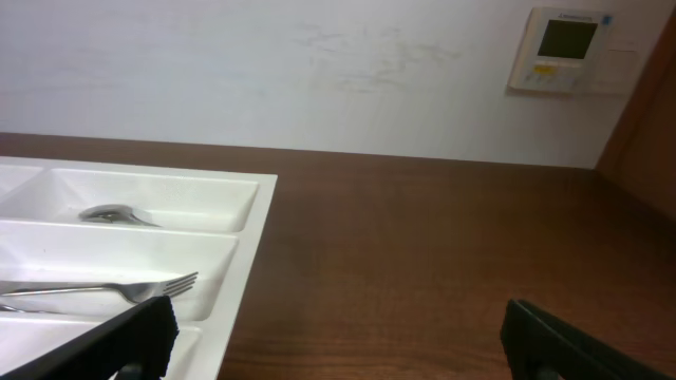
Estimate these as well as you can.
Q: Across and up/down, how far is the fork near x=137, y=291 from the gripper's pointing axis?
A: left 7.0 inches; down 5.5 inches
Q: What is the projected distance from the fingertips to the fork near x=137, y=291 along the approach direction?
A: 6.6 inches
